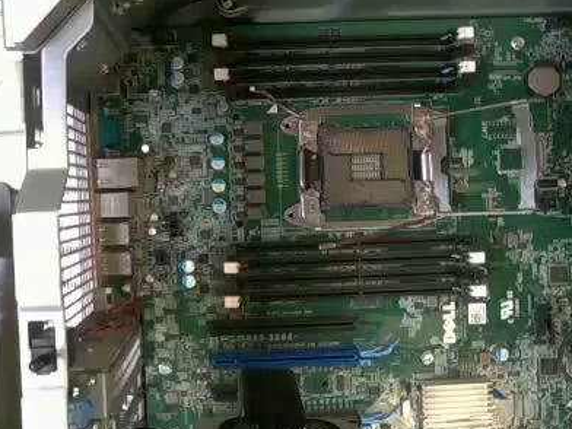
Which object, the spot at x=62, y=132 or the spot at x=396, y=98, has more distance to the camera? the spot at x=396, y=98
i need the depth for the spot at x=329, y=162
No need to be exact. approx. 362 mm
the depth at the spot at x=175, y=314? No need to be exact. approx. 356 mm
distance from camera to the spot at x=305, y=5? No need to be exact. approx. 340 mm
Depth of the spot at x=374, y=391 from the viewer? No need to be exact. approx. 371 mm
please estimate depth for the spot at x=489, y=194
No need to be exact. approx. 373 mm
How far is the spot at x=305, y=5 away from the spot at x=374, y=391? No need to be exact. approx. 241 mm
